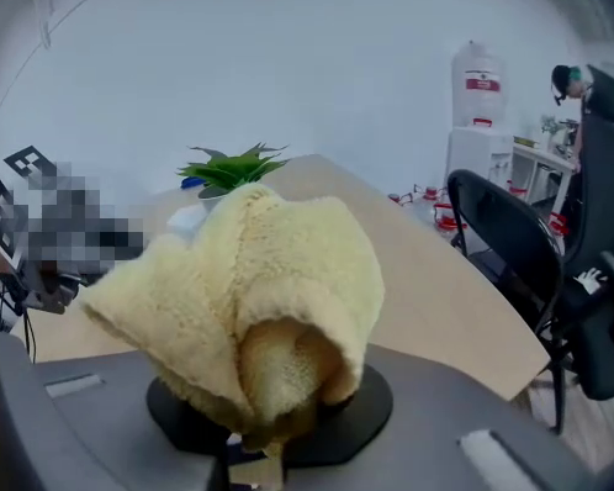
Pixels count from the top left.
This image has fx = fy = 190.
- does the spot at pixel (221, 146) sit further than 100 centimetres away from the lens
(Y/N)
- N
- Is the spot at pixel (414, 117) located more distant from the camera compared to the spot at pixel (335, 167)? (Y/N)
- Y
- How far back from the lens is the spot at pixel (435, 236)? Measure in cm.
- about 25.6 centimetres
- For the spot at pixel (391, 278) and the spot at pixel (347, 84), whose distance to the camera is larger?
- the spot at pixel (347, 84)
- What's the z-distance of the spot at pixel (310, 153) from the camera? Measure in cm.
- about 87.6 centimetres
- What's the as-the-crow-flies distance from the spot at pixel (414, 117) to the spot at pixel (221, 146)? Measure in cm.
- about 103.9 centimetres
